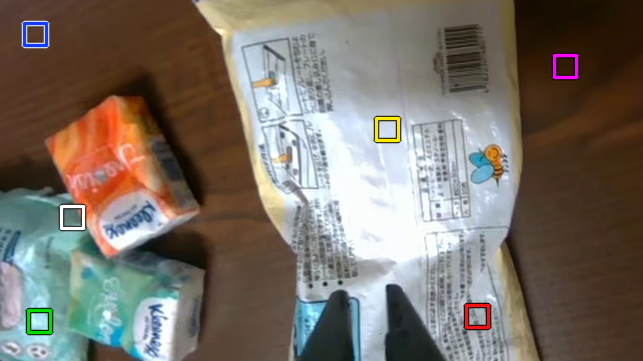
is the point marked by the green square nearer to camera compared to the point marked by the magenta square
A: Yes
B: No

B: No

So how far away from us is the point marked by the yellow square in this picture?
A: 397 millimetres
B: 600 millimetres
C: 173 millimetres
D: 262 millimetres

C: 173 millimetres

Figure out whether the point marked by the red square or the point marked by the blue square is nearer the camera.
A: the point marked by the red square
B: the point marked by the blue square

A: the point marked by the red square

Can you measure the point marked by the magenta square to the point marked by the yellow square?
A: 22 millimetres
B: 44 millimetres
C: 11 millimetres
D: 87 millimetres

D: 87 millimetres

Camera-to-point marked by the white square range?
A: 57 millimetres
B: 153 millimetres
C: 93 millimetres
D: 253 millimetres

D: 253 millimetres

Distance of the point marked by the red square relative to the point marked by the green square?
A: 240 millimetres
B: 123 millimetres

A: 240 millimetres

